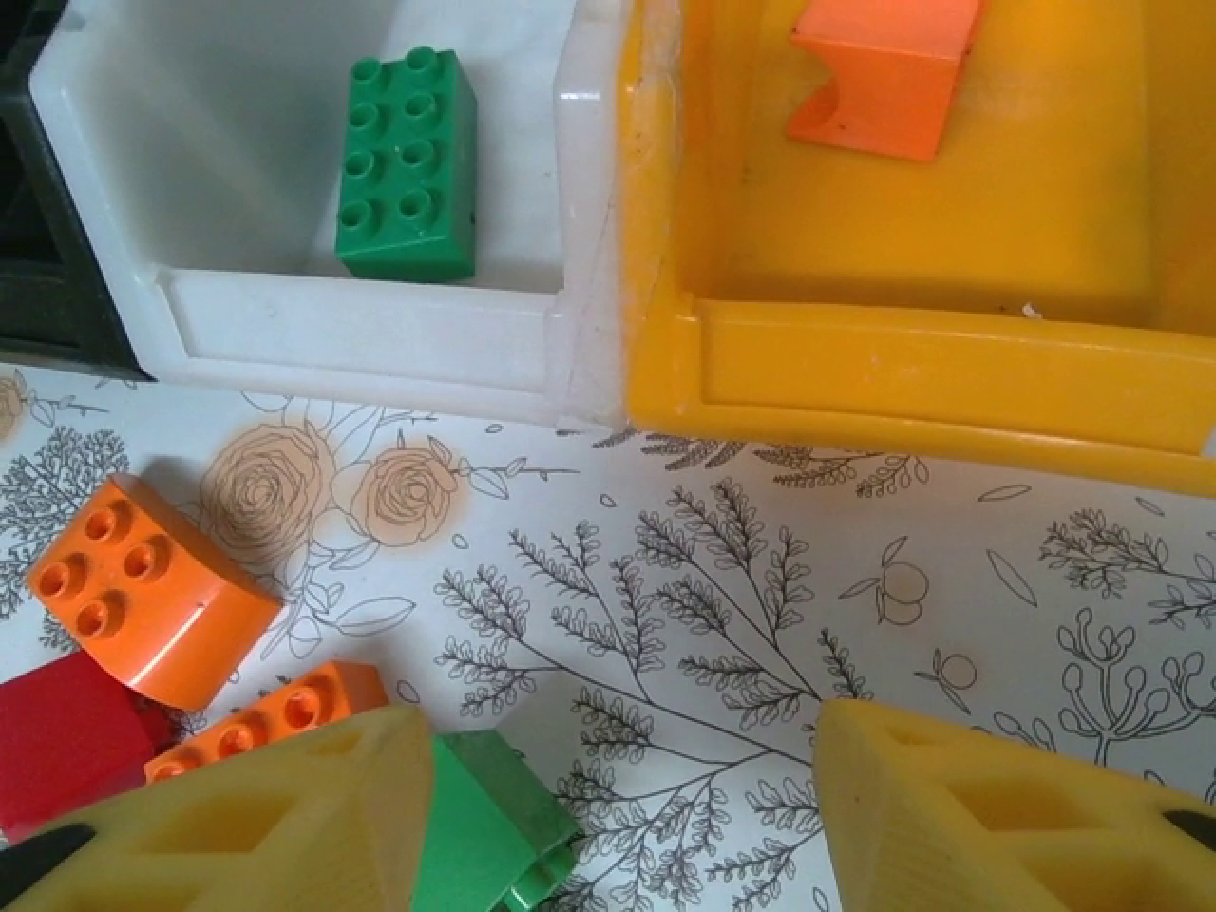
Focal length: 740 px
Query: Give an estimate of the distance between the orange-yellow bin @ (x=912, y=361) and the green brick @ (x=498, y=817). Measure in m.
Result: 0.108m
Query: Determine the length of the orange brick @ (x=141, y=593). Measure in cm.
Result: 5.5cm
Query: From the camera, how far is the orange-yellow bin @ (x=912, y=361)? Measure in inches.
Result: 5.1in
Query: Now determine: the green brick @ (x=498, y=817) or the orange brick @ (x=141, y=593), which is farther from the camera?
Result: the orange brick
